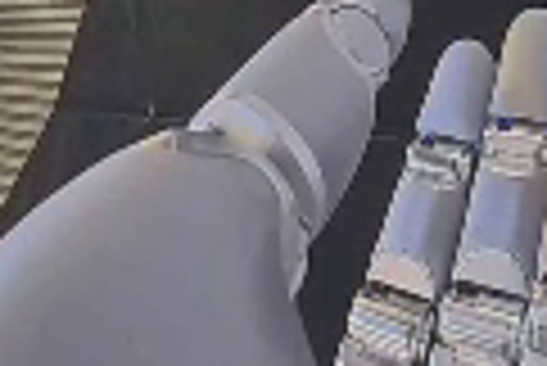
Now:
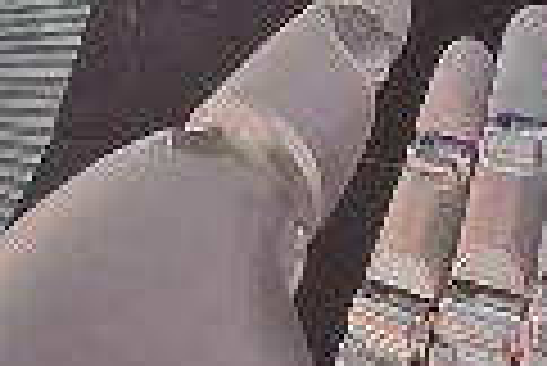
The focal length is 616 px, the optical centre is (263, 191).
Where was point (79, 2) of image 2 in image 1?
out of view
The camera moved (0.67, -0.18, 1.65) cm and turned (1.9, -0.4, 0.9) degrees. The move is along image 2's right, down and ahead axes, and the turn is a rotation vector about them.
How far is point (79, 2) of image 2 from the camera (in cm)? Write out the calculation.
In image 1: out of view, so can't triangulate
Estimated depth ≈ 140.2 cm
